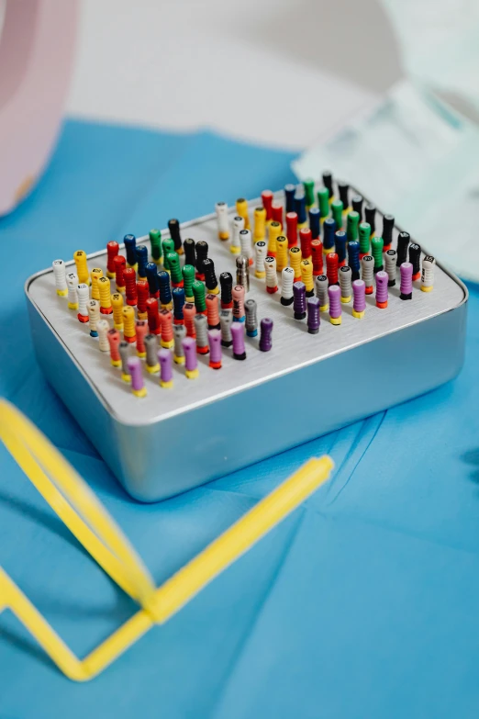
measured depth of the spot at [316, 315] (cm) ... 44.2
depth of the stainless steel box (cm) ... 42.8
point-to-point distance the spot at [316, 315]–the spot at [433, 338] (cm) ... 4.1
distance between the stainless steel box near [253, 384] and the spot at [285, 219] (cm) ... 8.7
